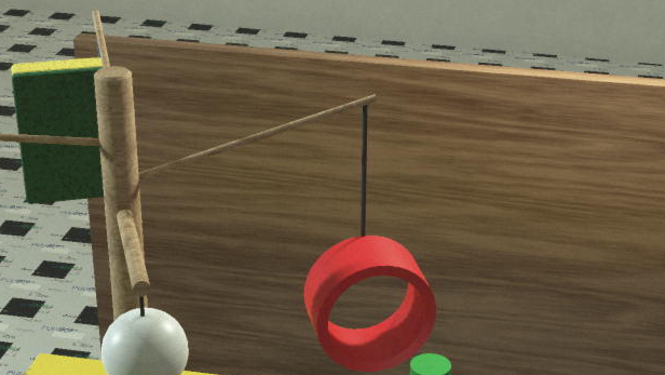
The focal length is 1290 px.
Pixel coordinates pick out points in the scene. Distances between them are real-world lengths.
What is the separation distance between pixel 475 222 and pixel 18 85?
523 millimetres

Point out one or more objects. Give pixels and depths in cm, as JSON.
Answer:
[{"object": "sponge", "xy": [58, 112], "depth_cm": 102.7}, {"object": "ball", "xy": [145, 351], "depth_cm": 82.3}]

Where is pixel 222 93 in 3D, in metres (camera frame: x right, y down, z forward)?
(-0.113, -0.097, 1.331)

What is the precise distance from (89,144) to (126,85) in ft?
0.174

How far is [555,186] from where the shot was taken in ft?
4.262

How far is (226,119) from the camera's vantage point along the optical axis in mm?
1343

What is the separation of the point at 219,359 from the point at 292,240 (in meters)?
0.186

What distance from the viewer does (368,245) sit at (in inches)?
38.51

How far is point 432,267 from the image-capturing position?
136.9 cm

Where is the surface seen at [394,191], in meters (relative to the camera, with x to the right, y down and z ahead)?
(0.065, 0.005, 1.339)

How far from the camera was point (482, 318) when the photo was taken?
1383 millimetres

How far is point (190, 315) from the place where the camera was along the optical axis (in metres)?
1.459

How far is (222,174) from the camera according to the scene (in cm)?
137.2

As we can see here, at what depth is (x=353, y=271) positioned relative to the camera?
37.41 inches
